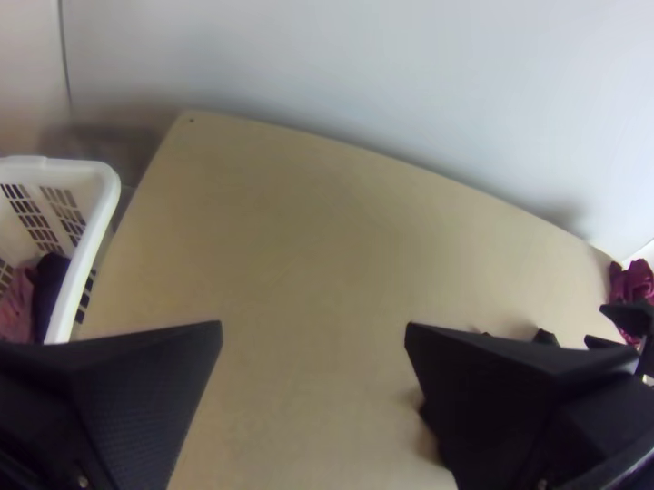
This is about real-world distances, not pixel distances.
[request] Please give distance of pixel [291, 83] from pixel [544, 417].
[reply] About 557mm.
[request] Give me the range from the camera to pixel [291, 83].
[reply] About 491mm.
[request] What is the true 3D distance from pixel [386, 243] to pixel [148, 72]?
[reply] About 527mm.
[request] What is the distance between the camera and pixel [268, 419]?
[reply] About 250mm.
